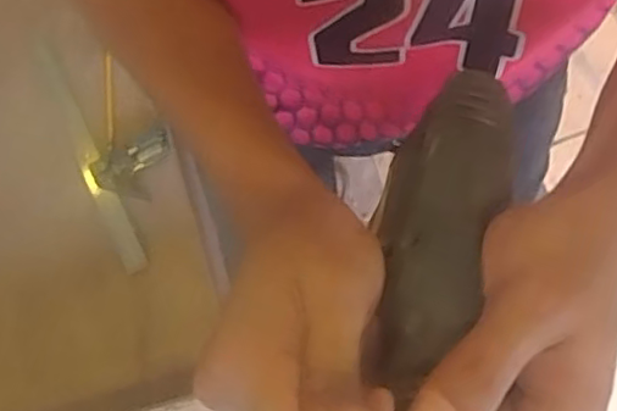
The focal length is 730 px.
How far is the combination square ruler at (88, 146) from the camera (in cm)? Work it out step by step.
Edge pixels: (38, 47), (141, 270)
True span ≈ 28.6 cm
Span in the image = √((141 − 38)² + (270 − 47)²) = 246 px
Depth = focal length × true span / span in the image = 730 × 28.6 / 246 = 84.9 cm
